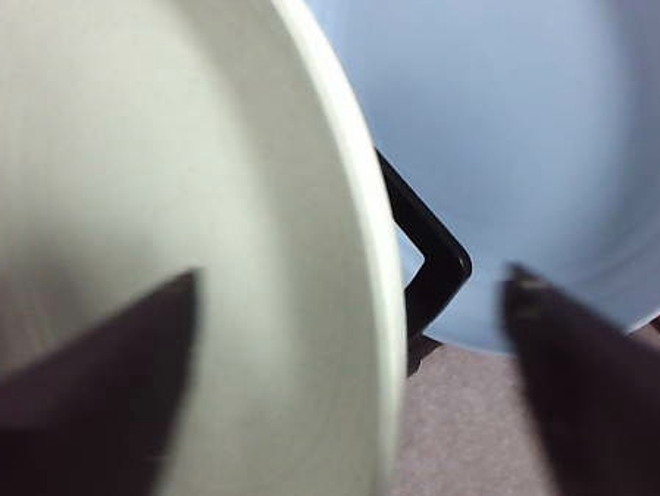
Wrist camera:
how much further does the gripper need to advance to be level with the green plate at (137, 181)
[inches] Something like 2.3 in.
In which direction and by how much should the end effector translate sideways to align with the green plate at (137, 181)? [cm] About 6.0 cm left, I think.
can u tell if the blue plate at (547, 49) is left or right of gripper Confirmed: right.
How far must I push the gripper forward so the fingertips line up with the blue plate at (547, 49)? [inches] 4.8 in in the pointing direction.
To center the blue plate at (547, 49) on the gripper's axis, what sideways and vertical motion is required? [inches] You'd move 2.8 in right and 0.9 in up.
